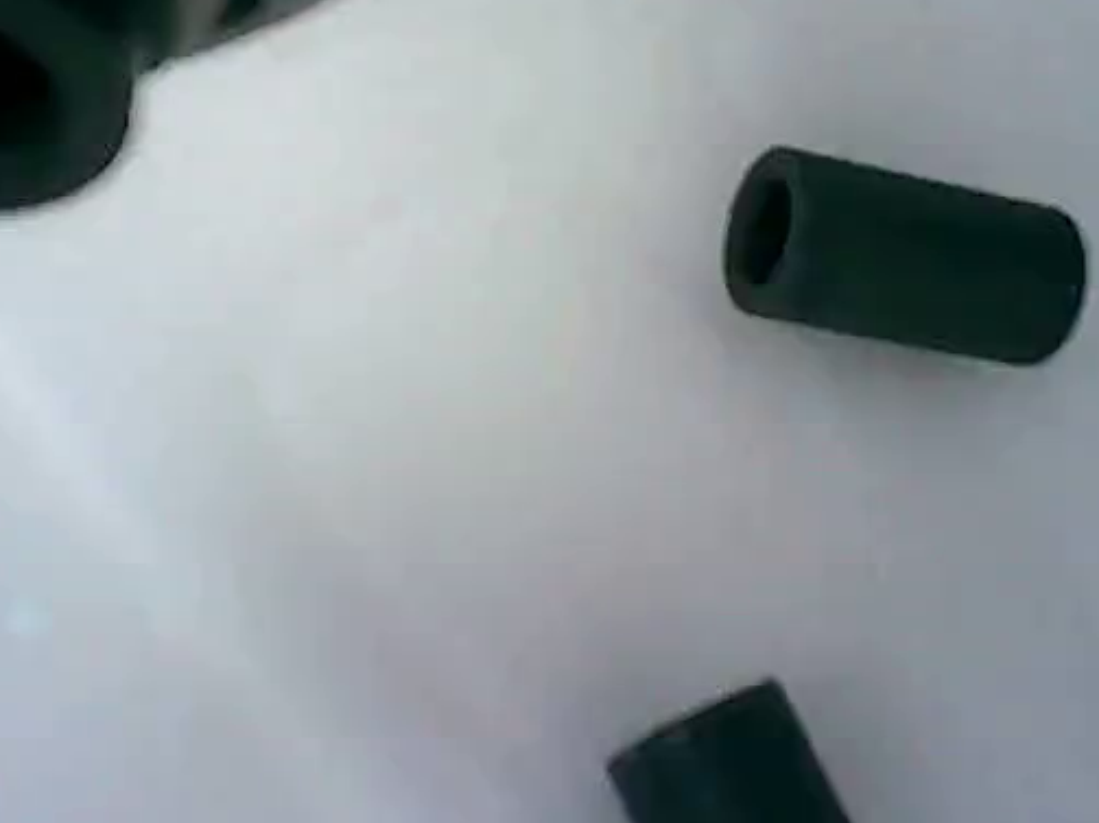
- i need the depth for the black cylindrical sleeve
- It's 10.9 cm away.
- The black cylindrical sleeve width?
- 1.9 cm, roughly.
